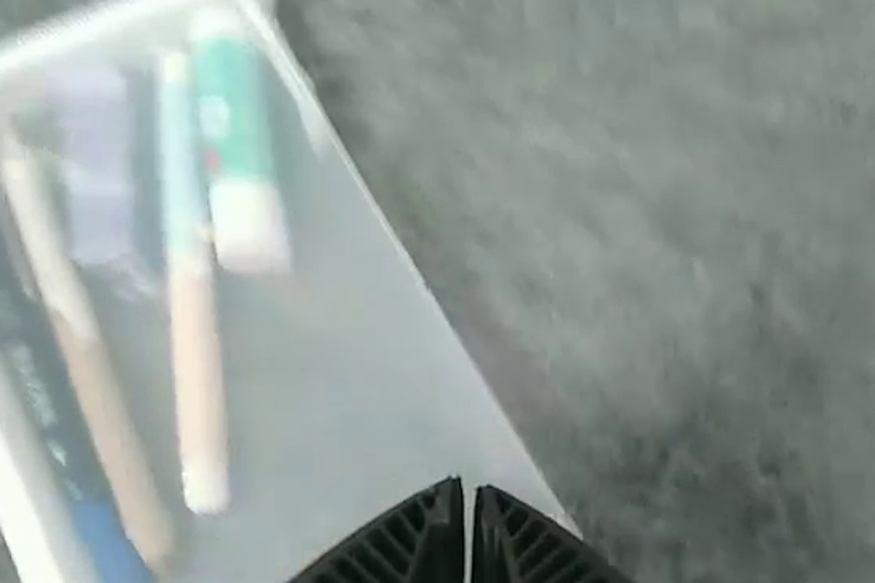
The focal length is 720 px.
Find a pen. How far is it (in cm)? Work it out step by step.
Pixel: (65, 297)
Edge pixels: (62, 355), (103, 340)
Size in pixels = √((103 − 62)² + (355 − 340)²) = 44 px
True size ≈ 1.2 cm
Distance = focal length × true size / size in pixels = 720 × 1.2 / 44 = 19.6 cm
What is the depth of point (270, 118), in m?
0.23
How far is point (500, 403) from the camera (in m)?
0.22
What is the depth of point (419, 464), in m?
0.21
